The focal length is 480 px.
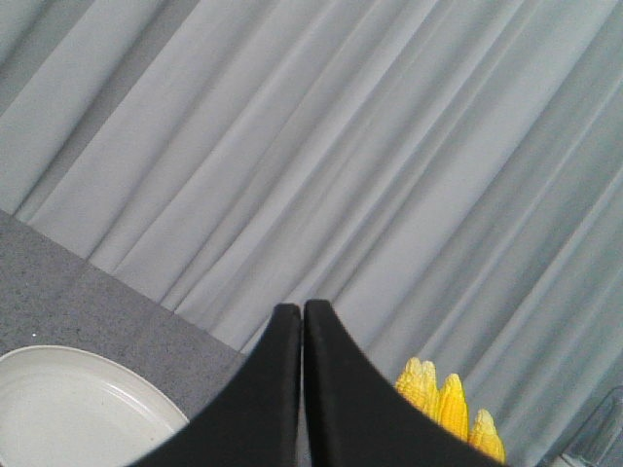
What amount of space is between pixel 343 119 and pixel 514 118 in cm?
31.1

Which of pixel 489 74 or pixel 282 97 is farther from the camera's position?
pixel 489 74

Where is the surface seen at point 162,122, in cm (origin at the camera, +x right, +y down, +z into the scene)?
(-21.0, -14.2, 74.0)

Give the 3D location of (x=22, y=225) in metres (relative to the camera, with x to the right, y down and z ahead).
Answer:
(-0.404, 0.015, 0.714)

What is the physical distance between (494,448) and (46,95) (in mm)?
730

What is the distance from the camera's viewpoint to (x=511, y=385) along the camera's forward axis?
3.215 ft

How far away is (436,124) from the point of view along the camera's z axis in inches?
33.09

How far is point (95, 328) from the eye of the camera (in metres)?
0.581

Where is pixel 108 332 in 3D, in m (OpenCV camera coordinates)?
(-0.231, 0.142, 0.591)

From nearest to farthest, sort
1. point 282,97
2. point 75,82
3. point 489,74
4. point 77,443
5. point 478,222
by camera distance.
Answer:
point 77,443, point 75,82, point 282,97, point 489,74, point 478,222

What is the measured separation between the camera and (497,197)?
89.1 cm

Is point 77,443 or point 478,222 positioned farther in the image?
point 478,222

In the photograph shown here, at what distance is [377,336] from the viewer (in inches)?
34.75

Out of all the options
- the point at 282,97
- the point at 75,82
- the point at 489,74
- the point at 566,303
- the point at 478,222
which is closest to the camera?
the point at 75,82

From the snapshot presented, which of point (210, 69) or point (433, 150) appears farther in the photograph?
point (433, 150)

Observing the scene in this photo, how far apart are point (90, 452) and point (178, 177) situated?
1.521 ft

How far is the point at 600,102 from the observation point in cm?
88.4

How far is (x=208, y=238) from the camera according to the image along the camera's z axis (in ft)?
2.615

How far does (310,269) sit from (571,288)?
0.528 metres

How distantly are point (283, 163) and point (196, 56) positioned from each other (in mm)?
212

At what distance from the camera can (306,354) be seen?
9.8 centimetres

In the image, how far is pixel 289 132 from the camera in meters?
0.798

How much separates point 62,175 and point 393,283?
566 mm
